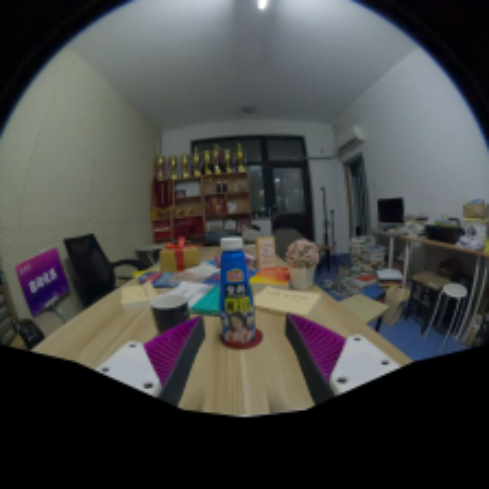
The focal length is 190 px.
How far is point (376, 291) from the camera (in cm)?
150.0
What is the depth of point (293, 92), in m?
2.313
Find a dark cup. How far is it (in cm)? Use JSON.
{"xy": [169, 308], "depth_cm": 31.4}
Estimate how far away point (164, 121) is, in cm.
285.1
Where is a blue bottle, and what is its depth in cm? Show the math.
Position in the image: (236, 300)
Edge pixels: (221, 293), (249, 293)
Span in the image = 249 - 221 = 28 px
Real span ≈ 5.1 cm
Depth = focal length · real span / span in the image = 190 · 5.1 / 28 = 34.6 cm
